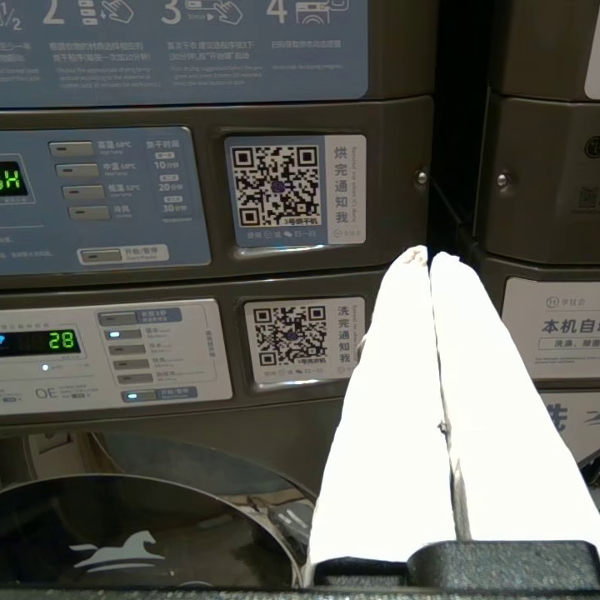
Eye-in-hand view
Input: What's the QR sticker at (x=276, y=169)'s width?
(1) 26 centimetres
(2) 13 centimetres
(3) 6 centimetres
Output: 3
